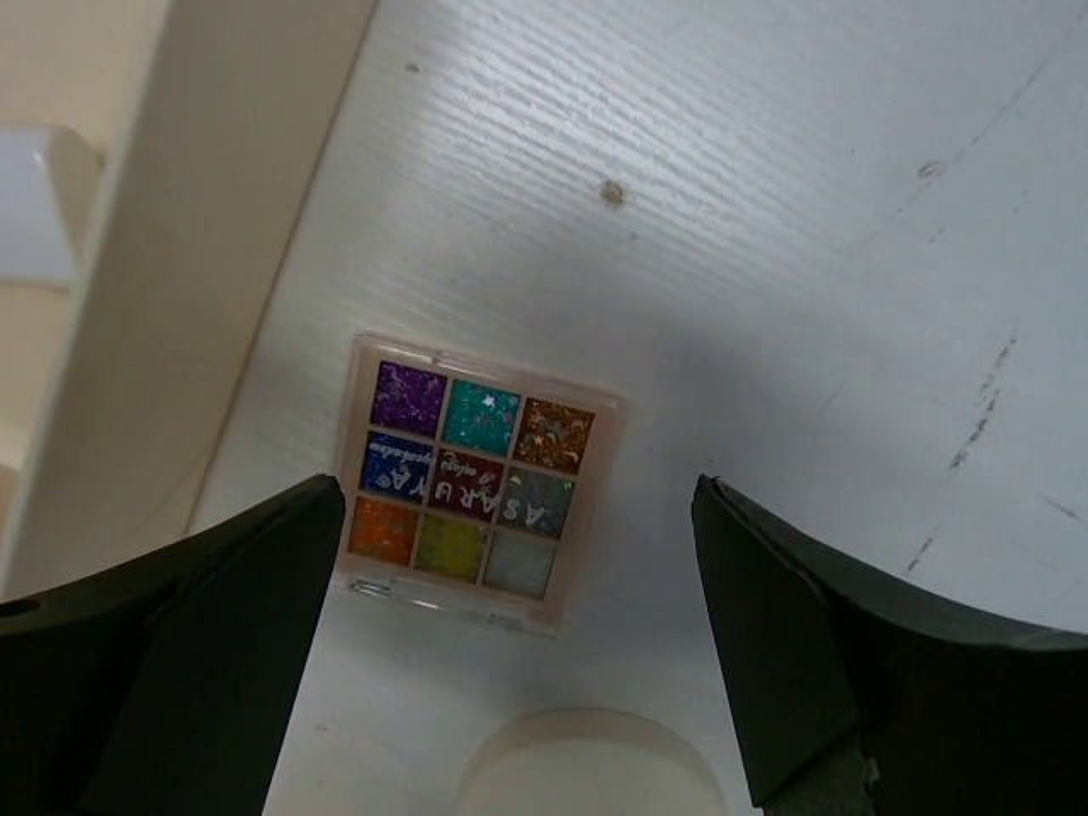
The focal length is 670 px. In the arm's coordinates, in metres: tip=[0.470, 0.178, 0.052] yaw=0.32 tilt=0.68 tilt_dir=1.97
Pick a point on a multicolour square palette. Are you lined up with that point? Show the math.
Multicolour square palette: pixel (473, 463)
Where the gripper would land if lowered vertically: (527, 459)
Error right in the picture ≈ -0.014 m
Error up in the picture ≈ -0.002 m
Picture right, in the arm's axes = (cos(yaw), sin(yaw)) = (cos(0.32), sin(0.32)) = (0.949, 0.315)
Picture up, in the arm's axes = (-sin(yaw), cos(yaw)) = (-0.315, 0.949)
Move = error right × picture right + error up × picture up = -0.014 × (0.949, 0.315) + (-0.002) × (-0.315, 0.949) = (-0.013, -0.006) m
Target = tip + move = (0.470, 0.178) + (-0.013, -0.006) = (0.457, 0.172) m
Distance to move = √((-0.013)² + (-0.006)²) = 0.014 m
Lined up (within 0.02 m)? 0.014 < 0.02, so yes
